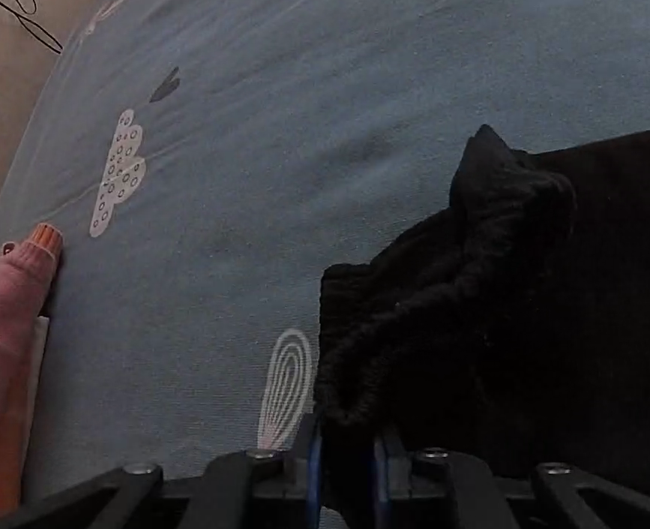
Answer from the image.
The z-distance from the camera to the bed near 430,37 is 31 cm.
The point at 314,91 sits 35 cm from the camera.
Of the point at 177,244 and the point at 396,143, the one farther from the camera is the point at 177,244.
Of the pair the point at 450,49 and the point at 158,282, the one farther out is the point at 158,282.
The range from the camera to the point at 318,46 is 37 cm.
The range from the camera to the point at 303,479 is 10 cm.
